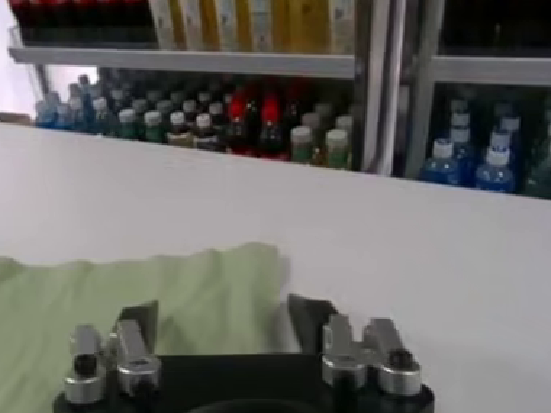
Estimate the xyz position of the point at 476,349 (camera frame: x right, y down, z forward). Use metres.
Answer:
(0.082, 0.059, 0.208)

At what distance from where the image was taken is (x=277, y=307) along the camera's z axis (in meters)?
0.232

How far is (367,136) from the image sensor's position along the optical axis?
771 millimetres

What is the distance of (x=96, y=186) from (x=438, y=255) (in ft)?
0.774

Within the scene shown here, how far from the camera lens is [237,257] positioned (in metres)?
0.265

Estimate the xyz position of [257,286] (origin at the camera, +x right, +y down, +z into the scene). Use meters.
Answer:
(-0.010, 0.040, 0.244)

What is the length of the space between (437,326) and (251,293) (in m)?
0.085

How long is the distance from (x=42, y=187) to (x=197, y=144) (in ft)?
2.212

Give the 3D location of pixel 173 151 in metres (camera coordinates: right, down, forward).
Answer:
(-0.083, -0.045, 0.384)

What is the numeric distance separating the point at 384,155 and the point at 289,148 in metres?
0.249

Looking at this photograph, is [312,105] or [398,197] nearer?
[398,197]

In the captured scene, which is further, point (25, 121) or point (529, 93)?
point (25, 121)

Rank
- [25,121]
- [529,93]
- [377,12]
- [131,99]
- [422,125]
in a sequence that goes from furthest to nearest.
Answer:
[25,121]
[131,99]
[529,93]
[422,125]
[377,12]

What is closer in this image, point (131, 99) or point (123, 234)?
point (123, 234)

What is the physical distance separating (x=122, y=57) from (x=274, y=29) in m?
0.347

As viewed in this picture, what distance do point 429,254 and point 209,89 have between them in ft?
3.301

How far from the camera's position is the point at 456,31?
0.759m

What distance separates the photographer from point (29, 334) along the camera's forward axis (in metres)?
0.223

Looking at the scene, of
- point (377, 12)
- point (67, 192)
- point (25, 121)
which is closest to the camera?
point (67, 192)

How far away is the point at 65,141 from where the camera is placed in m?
0.421

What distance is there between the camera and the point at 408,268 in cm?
25.2

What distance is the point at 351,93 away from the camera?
3.407ft

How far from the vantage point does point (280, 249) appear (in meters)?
0.270
